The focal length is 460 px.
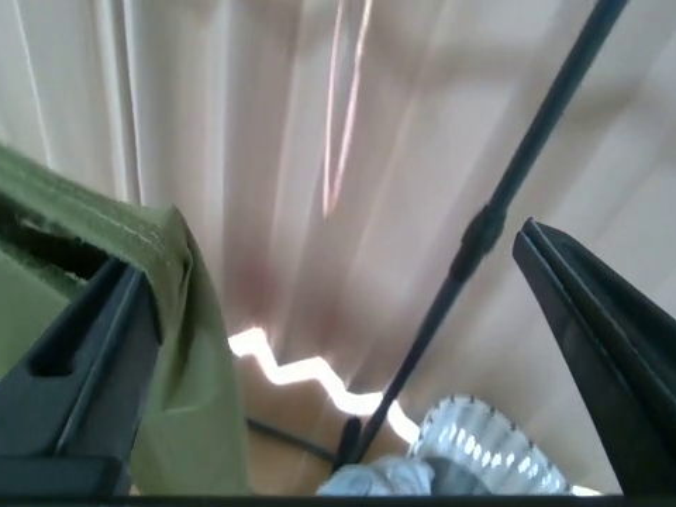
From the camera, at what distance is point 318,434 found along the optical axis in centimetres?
105.6

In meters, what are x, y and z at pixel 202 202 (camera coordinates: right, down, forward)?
(-0.289, -0.109, 0.965)

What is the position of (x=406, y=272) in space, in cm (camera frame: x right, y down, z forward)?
(14.2, 4.0, 96.7)

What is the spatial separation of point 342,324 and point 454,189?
470 millimetres

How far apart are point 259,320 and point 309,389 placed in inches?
8.48

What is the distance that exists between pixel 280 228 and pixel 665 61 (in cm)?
68.4

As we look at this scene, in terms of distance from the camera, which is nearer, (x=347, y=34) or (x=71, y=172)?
(x=347, y=34)

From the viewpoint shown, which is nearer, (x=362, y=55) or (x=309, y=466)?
(x=362, y=55)

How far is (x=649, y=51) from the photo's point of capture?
0.621 meters

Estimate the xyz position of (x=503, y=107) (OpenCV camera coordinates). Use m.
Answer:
(0.249, -0.220, 0.701)

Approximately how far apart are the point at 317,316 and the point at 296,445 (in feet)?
0.988

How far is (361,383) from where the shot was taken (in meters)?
1.168

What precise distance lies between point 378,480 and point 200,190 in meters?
0.655

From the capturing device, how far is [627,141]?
705 millimetres

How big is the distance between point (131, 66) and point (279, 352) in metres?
0.737

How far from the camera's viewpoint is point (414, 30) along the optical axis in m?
0.655

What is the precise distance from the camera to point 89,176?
98.1cm

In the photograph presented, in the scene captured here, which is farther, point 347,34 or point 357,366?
point 357,366

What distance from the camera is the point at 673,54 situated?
2.029 ft

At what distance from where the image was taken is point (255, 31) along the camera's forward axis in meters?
0.696

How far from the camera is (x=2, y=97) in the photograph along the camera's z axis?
89.0cm
